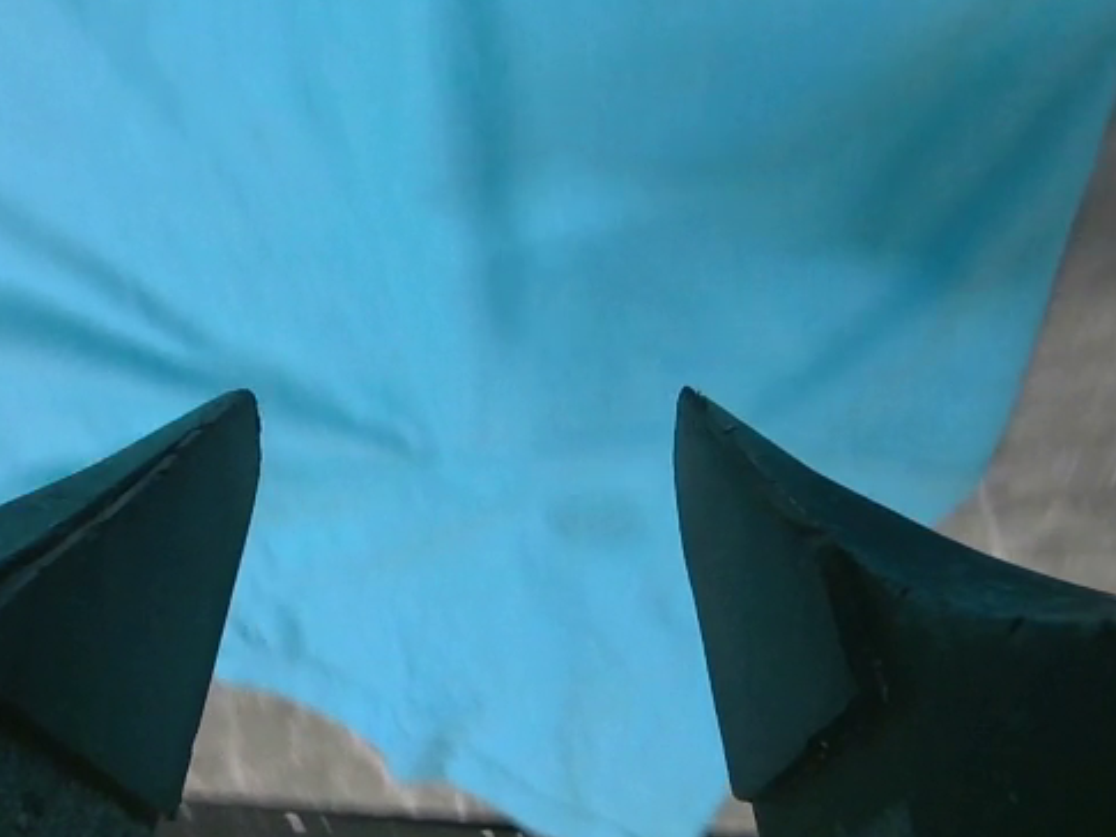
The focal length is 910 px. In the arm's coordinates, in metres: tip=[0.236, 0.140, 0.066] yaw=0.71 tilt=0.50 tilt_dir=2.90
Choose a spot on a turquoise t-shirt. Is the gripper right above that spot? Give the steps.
Turquoise t-shirt: at (477, 173)
Going straight down, the gripper lands at: (555, 274)
Error right in the picture ≈ -0.018 m
Error up in the picture ≈ 0.022 m
Picture right, in the arm's axes = (cos(yaw), sin(yaw)) = (cos(0.71), sin(0.71)) = (0.758, 0.652)
Picture up, in the arm's axes = (-sin(yaw), cos(yaw)) = (-0.652, 0.758)
Move = error right × picture right + error up × picture up = -0.018 × (0.758, 0.652) + 0.022 × (-0.652, 0.758) = (-0.028, 0.005) m
New position = tip + move = (0.236, 0.140) + (-0.028, 0.005) = (0.208, 0.145) m
Distance to move = √((-0.028)² + 0.005²) = 0.028 m
Lined up (within 0.02 m)? 0.028 ≥ 0.02, so no
